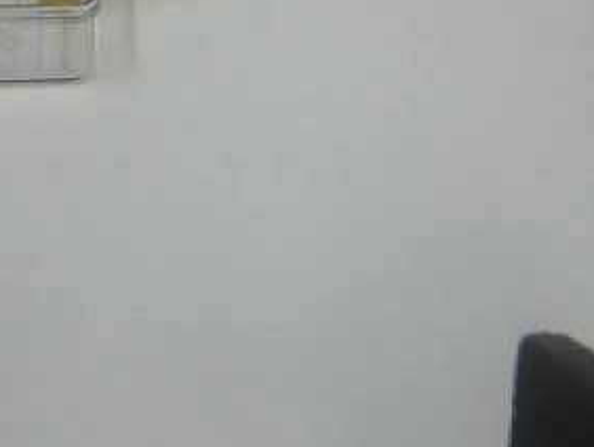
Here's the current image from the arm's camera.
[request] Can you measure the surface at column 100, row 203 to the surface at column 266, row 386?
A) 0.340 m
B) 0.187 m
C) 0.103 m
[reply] C
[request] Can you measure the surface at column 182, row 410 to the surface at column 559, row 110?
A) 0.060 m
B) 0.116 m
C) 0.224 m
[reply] C
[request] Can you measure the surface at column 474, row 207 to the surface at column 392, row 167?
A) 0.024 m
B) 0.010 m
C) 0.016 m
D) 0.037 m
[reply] D
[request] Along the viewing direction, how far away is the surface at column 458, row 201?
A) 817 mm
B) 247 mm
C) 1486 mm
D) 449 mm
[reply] D
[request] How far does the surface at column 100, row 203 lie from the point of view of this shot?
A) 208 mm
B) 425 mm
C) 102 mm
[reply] B
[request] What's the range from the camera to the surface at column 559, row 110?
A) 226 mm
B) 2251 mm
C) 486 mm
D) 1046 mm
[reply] C
